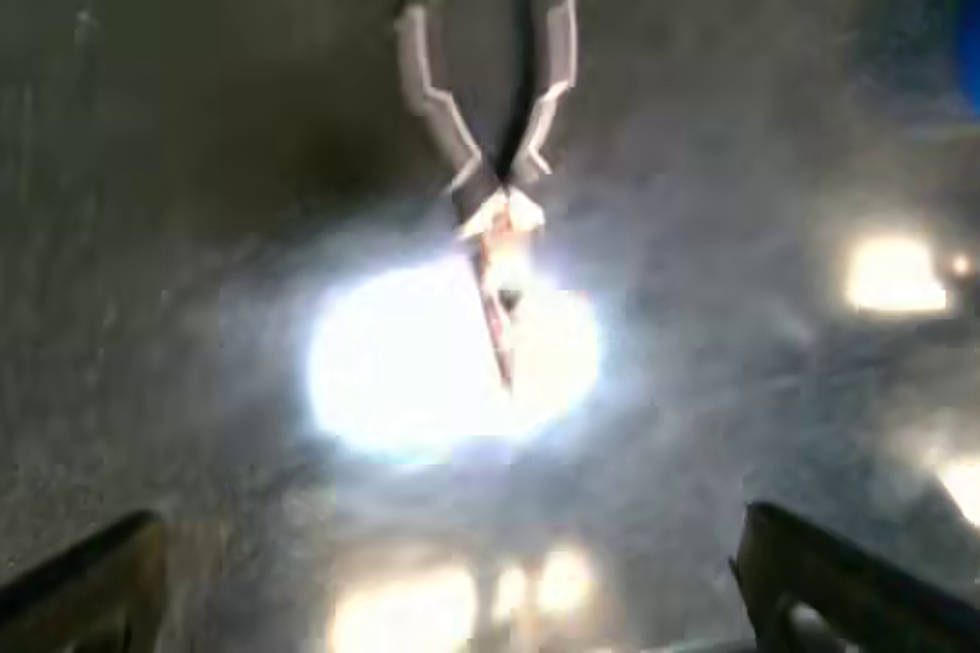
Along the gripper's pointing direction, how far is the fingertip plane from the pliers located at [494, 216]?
14 cm.

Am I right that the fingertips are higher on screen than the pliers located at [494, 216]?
No.

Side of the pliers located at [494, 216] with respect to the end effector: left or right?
Right.

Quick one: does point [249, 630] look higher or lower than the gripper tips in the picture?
Lower.

